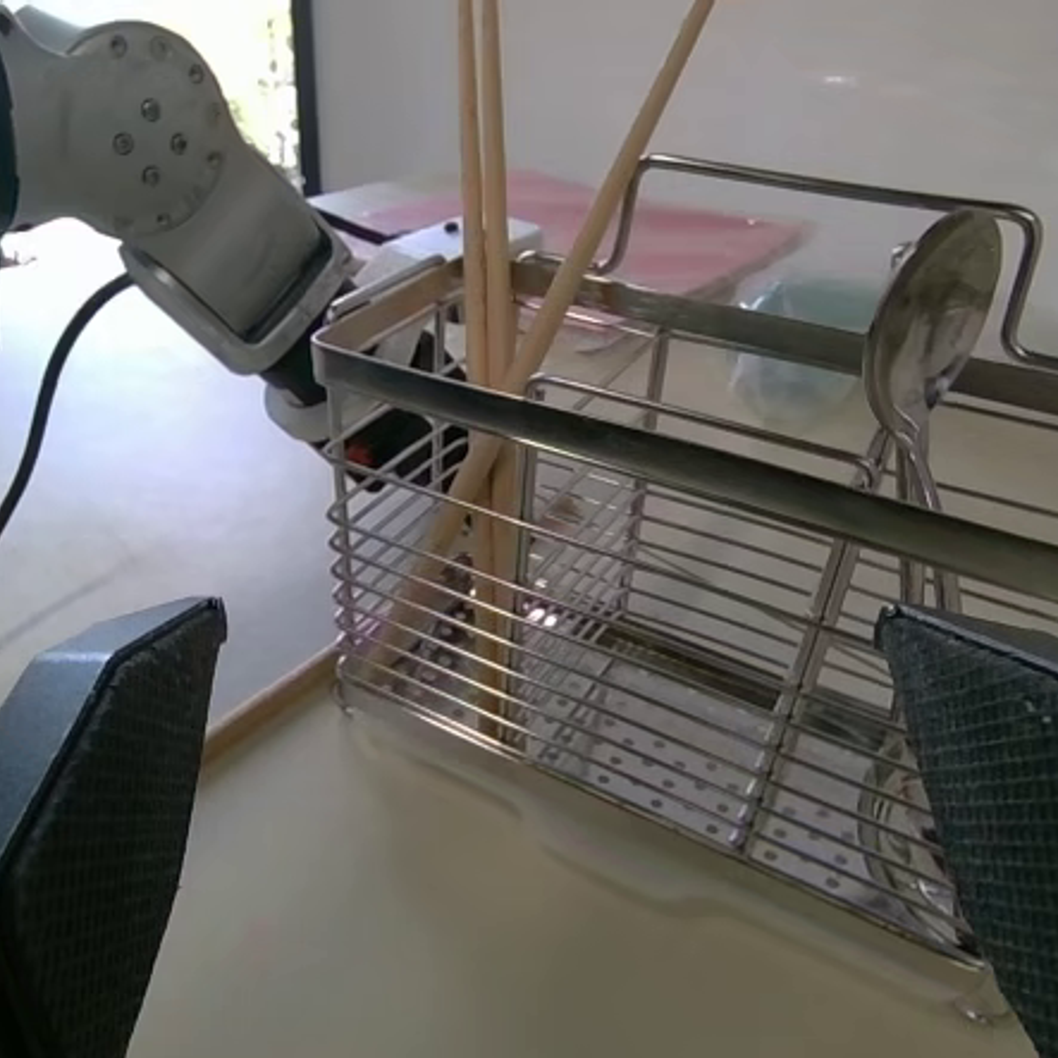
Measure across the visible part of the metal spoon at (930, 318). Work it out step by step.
True span: about 5.4 cm
Edge pixels: (896, 451), (959, 210)
Apparent span = sqrt((959 - 896)^2 + (451 - 210)^2) = 249 px
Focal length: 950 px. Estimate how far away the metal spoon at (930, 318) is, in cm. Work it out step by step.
Depth = focal length * true span / apparent span = 950 * 5.4 / 249 = 20.6 cm
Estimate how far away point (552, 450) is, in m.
0.207
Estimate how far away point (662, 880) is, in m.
0.275
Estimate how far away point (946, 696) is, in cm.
8.9
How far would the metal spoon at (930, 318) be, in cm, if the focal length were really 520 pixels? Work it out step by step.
Depth = focal length * true span / apparent span = 520 * 5.4 / 249 = 11.3 cm
